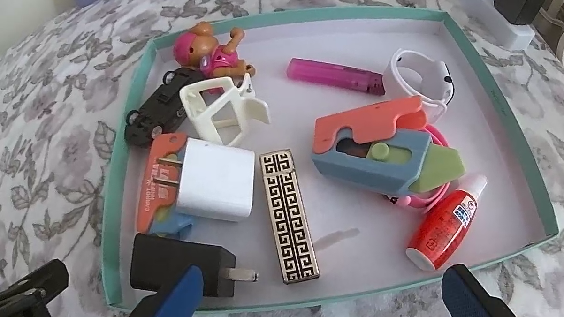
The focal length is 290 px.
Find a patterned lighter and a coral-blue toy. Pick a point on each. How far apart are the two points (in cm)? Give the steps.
Patterned lighter: at (289, 216), depth ≈ 16.2 cm
Coral-blue toy: at (376, 146), depth ≈ 15.8 cm
Offset across the image ≈ 6.3 cm
Depth offset = 16.2 - 15.8 = 0.4 cm
Distance = √(offset across the image² + depth offset²) = √(6.3² + 0.4²) = 6.3 cm
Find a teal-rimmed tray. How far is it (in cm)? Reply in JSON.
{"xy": [498, 94], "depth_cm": 19.4}
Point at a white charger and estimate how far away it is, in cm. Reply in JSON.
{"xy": [216, 185], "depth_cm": 14.9}
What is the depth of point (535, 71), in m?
0.25
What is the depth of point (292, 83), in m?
0.22
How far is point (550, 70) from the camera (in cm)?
25.7
